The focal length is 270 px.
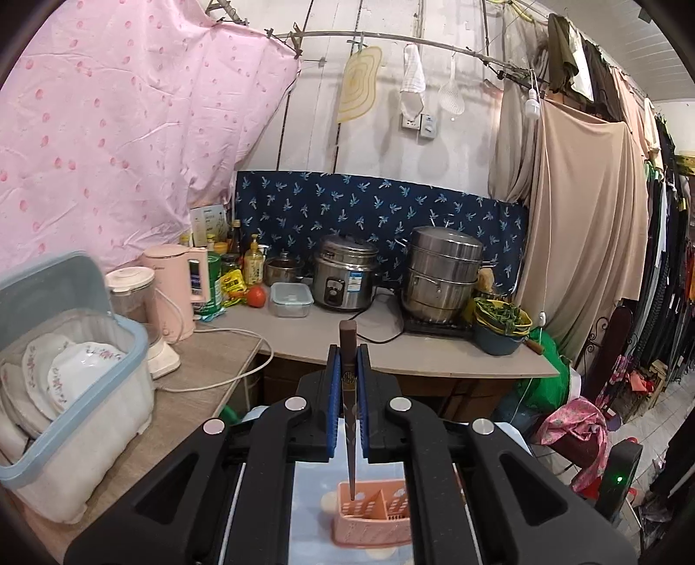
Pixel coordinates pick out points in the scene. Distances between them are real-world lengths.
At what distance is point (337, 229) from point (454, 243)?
56.2 centimetres

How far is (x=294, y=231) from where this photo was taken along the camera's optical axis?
1241 mm

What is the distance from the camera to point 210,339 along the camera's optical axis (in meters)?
0.666

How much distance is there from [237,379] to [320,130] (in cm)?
115.1

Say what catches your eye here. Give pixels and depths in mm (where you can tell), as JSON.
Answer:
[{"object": "counter", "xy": [303, 334], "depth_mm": 833}, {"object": "dish bin", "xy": [65, 391]}, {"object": "dark brown chopstick", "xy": [348, 404]}, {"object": "pink utensil holder", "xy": [373, 519]}, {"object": "rice cooker", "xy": [345, 278], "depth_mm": 967}, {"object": "stacked steel steamer", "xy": [442, 278], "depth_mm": 871}]

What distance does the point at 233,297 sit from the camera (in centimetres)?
94.2

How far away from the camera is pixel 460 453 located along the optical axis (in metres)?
0.061

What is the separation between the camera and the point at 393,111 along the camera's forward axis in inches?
44.00

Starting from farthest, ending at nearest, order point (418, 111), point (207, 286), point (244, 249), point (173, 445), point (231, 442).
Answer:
1. point (244, 249)
2. point (418, 111)
3. point (207, 286)
4. point (173, 445)
5. point (231, 442)

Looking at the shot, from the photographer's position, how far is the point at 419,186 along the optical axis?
3.672 feet

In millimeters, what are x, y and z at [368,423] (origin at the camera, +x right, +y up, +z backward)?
(6, -43, -73)

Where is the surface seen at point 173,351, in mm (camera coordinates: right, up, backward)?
(-425, -170, -536)

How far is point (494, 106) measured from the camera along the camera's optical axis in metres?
1.067

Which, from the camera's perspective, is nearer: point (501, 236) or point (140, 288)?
point (140, 288)

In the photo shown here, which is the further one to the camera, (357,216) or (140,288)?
(357,216)

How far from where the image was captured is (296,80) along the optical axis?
106.5 centimetres

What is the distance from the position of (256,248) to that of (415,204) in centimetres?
71.8

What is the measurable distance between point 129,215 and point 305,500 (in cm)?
78.9
